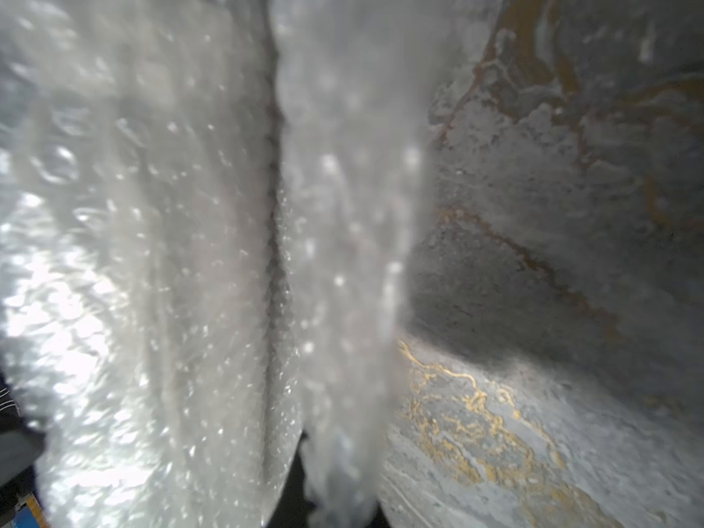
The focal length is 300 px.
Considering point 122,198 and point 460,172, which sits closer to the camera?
point 122,198

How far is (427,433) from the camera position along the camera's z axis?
0.414ft

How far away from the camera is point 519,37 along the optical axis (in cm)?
8.3

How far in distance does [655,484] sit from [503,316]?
0.060 m

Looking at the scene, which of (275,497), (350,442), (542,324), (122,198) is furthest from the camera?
(275,497)

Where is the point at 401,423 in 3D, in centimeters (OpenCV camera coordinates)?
(2.1, 6.4, 13.0)

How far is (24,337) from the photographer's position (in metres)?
0.058

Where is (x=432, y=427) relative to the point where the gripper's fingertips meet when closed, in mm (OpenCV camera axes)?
(37, 13, 28)

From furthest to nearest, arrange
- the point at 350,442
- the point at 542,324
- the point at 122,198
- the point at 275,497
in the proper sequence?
the point at 275,497 → the point at 542,324 → the point at 350,442 → the point at 122,198

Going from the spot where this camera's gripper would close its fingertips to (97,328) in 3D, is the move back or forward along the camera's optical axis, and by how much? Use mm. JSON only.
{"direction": "back", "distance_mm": 34}

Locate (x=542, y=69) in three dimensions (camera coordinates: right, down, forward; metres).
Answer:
(0.051, -0.049, 0.082)

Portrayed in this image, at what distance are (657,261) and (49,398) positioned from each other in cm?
15.4

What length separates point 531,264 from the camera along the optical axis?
0.311ft

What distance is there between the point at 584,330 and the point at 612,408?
0.024 m

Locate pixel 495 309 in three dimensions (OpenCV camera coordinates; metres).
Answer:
(0.048, 0.014, 0.102)

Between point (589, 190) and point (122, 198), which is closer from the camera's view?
point (122, 198)

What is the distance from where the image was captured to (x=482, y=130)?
92 mm

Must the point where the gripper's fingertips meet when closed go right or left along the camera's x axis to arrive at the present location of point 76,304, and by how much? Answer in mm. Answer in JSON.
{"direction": "left", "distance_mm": 53}

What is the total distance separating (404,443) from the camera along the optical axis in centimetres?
13.2

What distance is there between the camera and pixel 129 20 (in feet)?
0.158

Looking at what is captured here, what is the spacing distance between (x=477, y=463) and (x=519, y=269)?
7.4cm

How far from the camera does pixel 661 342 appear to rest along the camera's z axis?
86mm

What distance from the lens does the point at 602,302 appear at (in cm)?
8.9

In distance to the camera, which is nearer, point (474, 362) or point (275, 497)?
point (474, 362)

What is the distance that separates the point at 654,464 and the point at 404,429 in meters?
0.077

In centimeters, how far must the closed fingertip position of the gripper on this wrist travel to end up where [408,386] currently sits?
4.0
